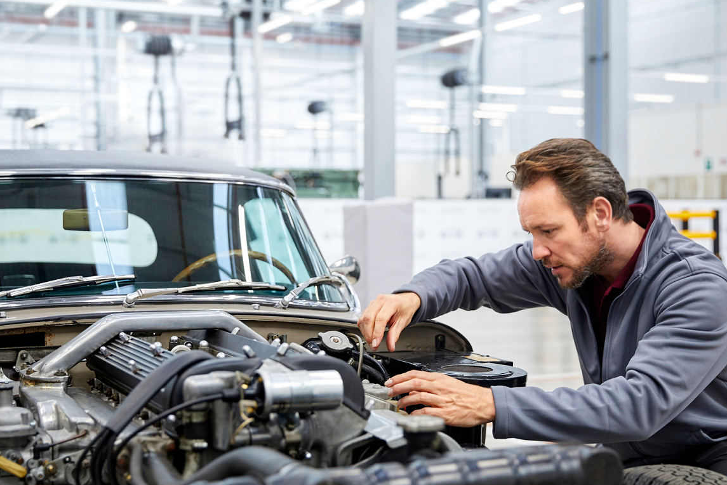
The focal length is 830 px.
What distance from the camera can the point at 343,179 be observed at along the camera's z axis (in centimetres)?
1163

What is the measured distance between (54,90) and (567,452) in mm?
17774

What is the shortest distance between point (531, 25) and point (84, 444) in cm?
2772

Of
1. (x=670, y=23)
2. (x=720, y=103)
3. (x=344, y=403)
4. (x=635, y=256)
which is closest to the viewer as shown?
(x=344, y=403)

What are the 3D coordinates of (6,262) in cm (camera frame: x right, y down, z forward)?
(-120, 7, 277)

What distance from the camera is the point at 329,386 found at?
173 centimetres

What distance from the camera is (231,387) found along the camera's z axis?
5.71 feet

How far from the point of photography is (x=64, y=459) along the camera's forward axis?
6.29 feet

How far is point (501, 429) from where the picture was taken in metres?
2.02

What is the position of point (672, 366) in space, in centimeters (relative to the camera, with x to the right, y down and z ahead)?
(78, 31, 209)

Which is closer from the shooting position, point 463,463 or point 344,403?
point 463,463

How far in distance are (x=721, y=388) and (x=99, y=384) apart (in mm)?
1831

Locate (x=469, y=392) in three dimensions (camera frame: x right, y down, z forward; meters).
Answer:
(0.26, 0.37, 2.02)

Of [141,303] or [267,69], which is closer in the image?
[141,303]

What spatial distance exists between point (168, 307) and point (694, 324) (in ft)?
5.22

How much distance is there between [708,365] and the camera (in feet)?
7.06

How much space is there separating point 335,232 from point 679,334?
8923 mm

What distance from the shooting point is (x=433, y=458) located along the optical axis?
5.66 feet

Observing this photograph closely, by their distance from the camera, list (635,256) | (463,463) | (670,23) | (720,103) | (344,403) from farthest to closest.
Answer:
(670,23), (720,103), (635,256), (344,403), (463,463)

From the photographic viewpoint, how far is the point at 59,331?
2.62 meters

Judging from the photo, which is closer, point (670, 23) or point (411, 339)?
point (411, 339)

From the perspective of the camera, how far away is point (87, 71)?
24.1 meters

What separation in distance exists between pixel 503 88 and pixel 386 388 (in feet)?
56.6
